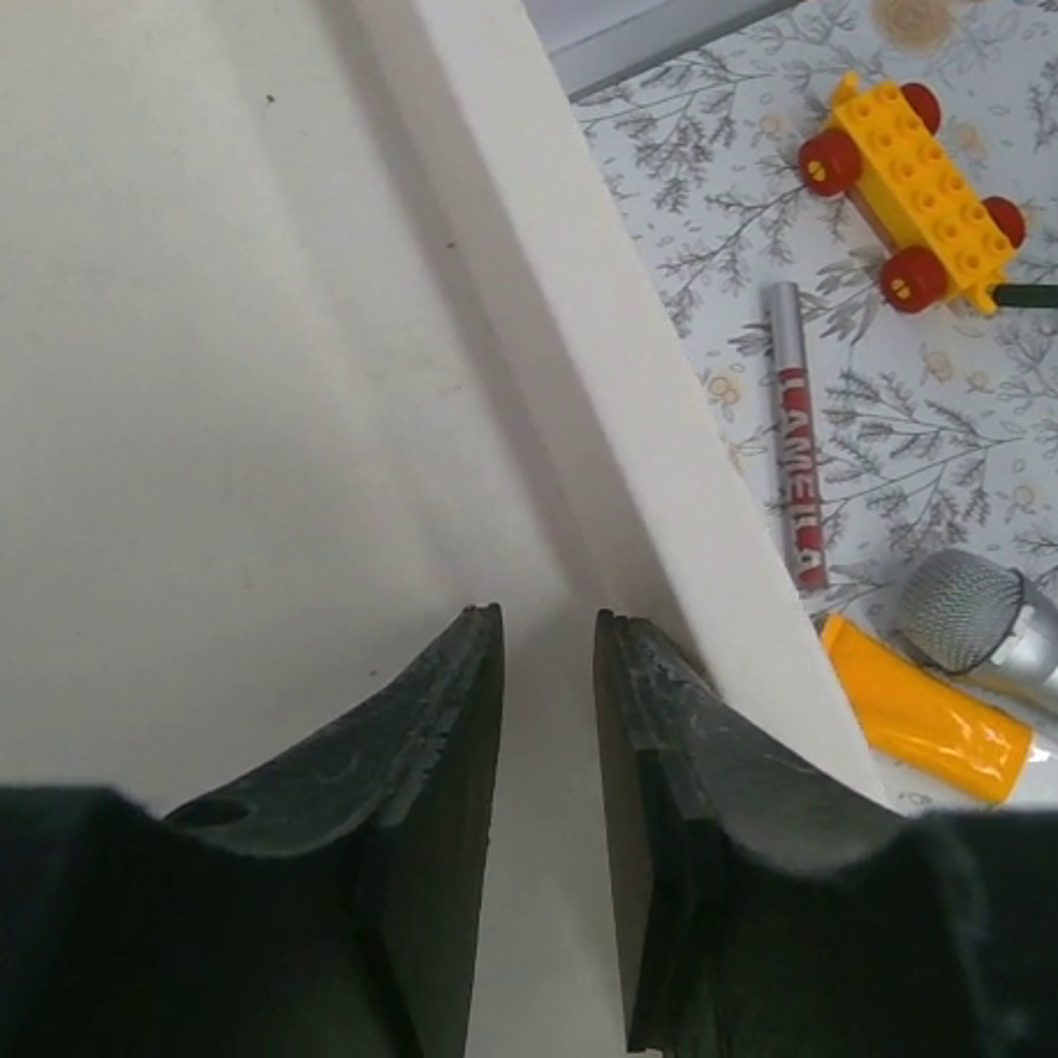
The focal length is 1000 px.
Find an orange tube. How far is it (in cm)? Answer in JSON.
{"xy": [945, 732], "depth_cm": 38.8}
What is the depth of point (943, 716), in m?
0.390
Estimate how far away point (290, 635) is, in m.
0.152
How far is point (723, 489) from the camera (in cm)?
14.3
